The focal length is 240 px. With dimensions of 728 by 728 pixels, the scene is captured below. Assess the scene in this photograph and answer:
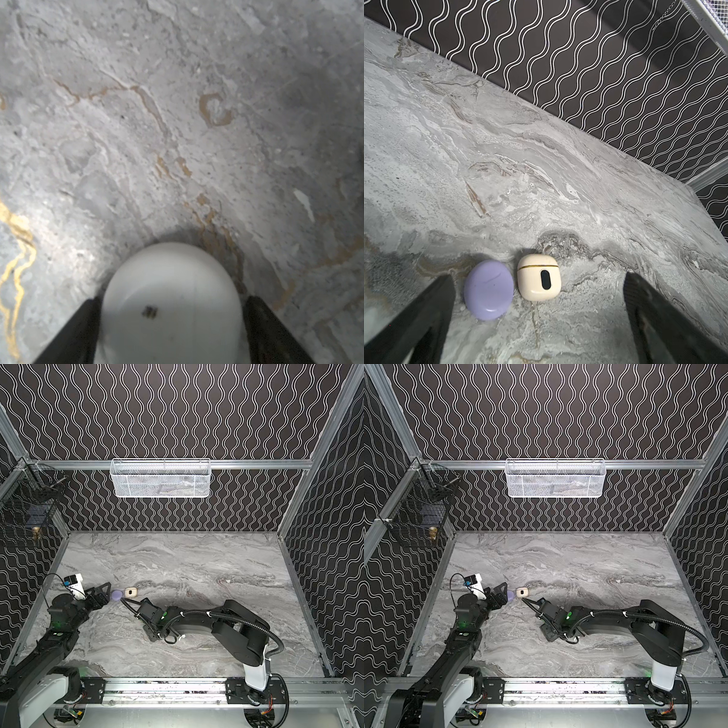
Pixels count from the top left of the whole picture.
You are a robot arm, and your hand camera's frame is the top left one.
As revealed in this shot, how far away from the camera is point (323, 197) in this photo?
0.101 meters

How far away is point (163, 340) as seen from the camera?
80 mm

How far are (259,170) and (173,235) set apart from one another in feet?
0.139

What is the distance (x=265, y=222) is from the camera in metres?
0.100

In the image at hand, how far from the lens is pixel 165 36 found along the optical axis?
0.307ft

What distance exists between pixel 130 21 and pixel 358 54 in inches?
3.62

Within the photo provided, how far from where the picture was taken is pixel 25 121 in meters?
0.092

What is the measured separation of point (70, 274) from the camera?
0.096 meters

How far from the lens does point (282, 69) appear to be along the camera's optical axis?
97 mm

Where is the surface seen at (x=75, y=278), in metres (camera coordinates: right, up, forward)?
(-0.043, -0.036, 0.097)

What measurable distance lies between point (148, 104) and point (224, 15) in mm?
45

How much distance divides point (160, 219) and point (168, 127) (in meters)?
0.035

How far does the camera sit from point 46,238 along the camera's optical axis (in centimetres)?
9.5

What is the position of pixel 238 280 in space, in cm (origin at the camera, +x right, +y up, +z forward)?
(2.3, -3.8, 10.1)
